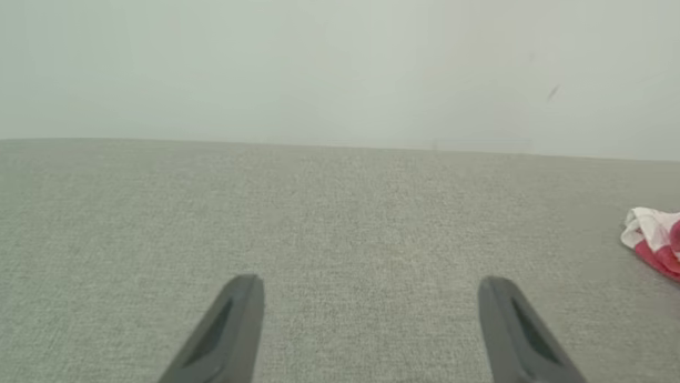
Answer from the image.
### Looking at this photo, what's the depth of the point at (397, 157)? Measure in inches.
15.8 inches

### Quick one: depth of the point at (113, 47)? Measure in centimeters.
55.6 centimeters

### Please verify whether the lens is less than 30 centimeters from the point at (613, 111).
no

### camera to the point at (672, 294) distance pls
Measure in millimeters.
254 millimeters

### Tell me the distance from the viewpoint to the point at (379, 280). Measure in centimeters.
25.4 centimeters

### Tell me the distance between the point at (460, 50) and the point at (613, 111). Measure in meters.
0.192 meters

